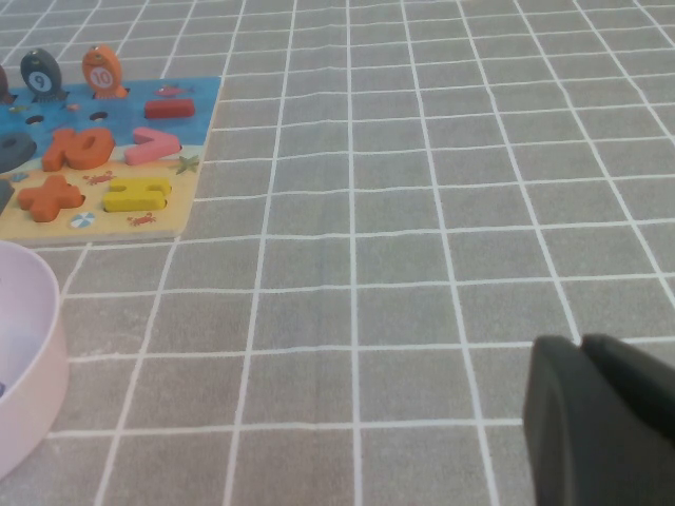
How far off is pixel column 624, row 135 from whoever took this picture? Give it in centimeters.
39.2
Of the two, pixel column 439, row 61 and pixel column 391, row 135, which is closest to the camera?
pixel column 391, row 135
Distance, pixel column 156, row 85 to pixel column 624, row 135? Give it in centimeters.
33.5
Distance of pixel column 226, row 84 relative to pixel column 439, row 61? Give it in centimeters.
16.4
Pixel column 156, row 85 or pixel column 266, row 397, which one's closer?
pixel column 266, row 397
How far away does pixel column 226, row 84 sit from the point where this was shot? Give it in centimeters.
49.4
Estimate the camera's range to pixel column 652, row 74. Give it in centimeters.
44.4
